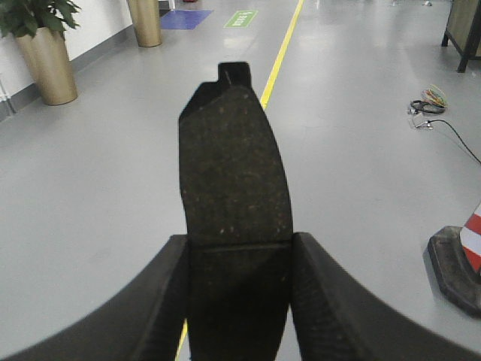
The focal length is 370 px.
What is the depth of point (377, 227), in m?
1.56
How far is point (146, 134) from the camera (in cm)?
226.6
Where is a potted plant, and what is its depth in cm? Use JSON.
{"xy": [144, 10], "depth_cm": 352.2}
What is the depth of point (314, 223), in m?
1.59
